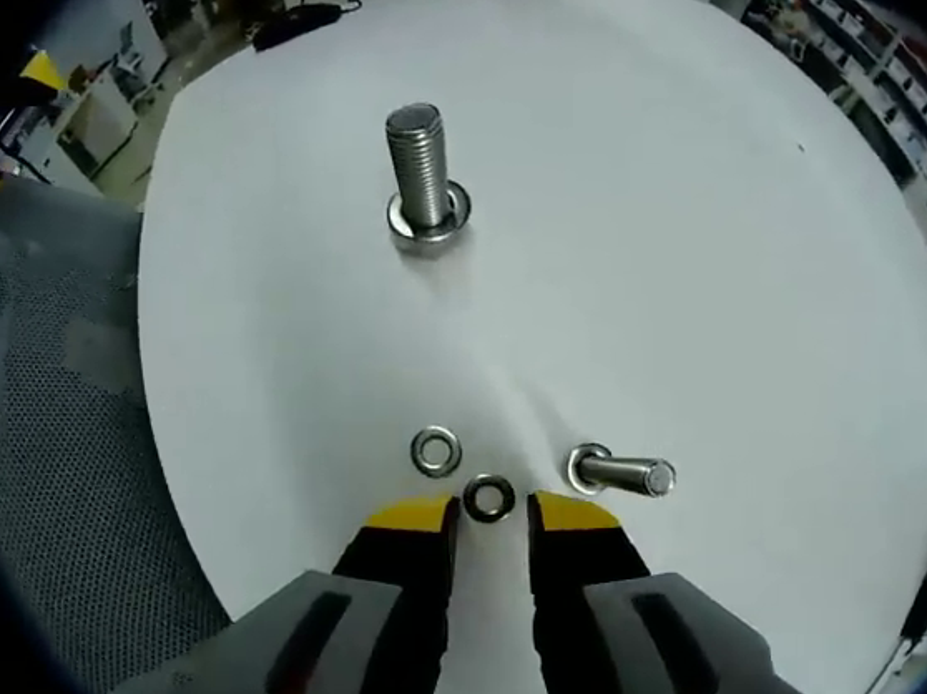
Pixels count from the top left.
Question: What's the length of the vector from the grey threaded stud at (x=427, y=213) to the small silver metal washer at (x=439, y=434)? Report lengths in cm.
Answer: 8.6 centimeters

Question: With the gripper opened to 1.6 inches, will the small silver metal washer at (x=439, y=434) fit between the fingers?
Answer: yep

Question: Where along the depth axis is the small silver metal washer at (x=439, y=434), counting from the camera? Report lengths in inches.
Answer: 5.1 inches

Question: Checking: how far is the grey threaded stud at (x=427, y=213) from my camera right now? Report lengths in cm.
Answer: 13.2 centimeters

